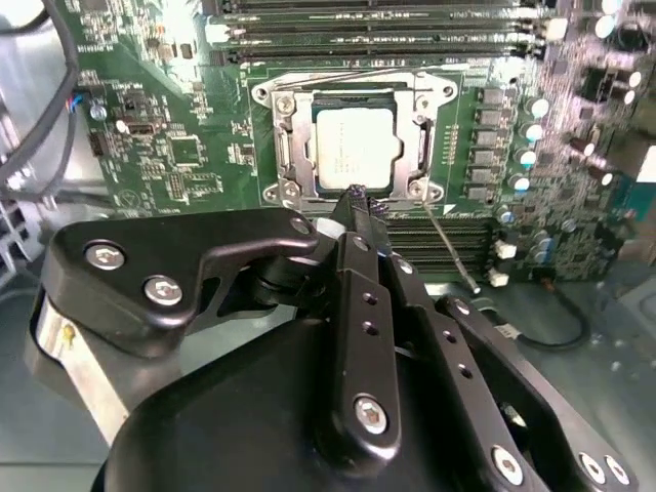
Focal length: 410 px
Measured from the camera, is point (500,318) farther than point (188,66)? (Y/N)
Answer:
Y
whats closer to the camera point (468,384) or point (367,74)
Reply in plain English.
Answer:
Point (468,384) is in front.
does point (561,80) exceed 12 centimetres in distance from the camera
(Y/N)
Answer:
Y
